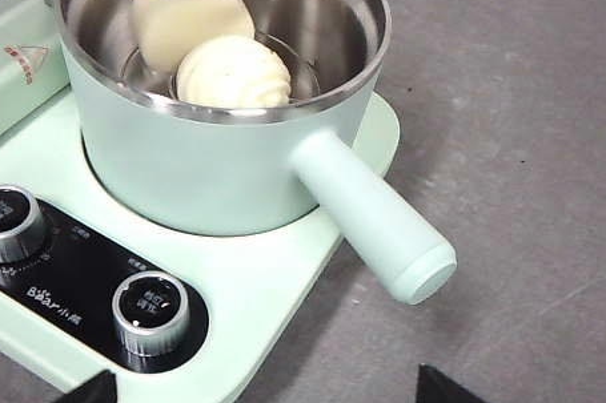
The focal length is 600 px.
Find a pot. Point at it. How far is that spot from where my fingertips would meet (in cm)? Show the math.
Where the fingertips would meet: at (271, 388), depth ~ 12.3 cm
Pot: at (200, 169), depth ~ 26.7 cm
Ahead = object depth - fingertip depth = 26.7 - 12.3 = 14.4 cm
Right of the fingertips ~ -3.0 cm
Down from the fingertips ~ -6.3 cm
Total distance = sqrt(ahead**2 + right**2 + down**2) = sqrt(14.4**2 + (-3.0)**2 + (-6.3)**2) = 16.0 cm
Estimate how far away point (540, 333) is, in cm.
35.9
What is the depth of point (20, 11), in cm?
33.0
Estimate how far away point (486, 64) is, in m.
0.506
